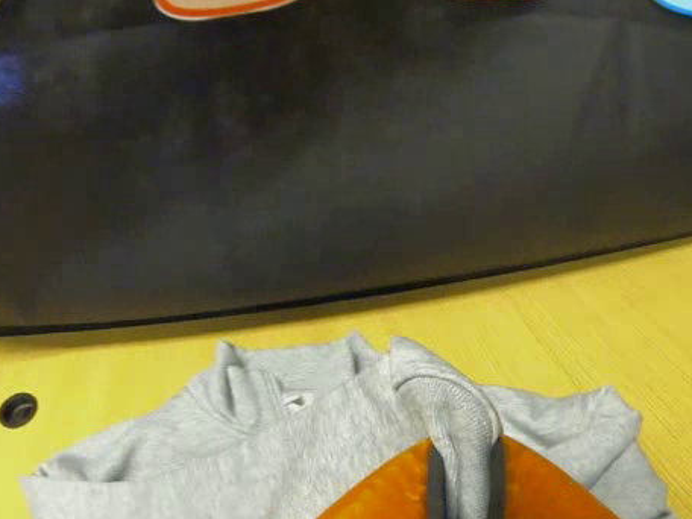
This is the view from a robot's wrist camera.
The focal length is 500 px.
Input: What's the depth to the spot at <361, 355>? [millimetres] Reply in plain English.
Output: It's roughly 425mm from the lens.
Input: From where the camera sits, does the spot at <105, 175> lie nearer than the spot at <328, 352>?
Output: yes
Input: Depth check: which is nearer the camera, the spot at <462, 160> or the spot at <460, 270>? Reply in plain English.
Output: The spot at <462, 160> is closest.
